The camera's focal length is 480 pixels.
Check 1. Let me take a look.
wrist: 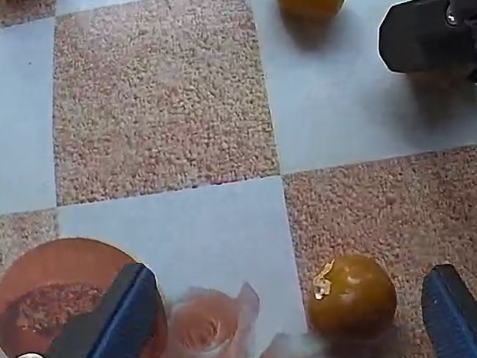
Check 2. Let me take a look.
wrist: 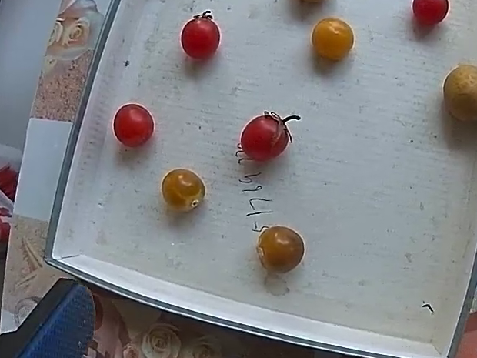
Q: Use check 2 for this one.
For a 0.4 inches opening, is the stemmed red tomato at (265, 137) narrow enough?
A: No
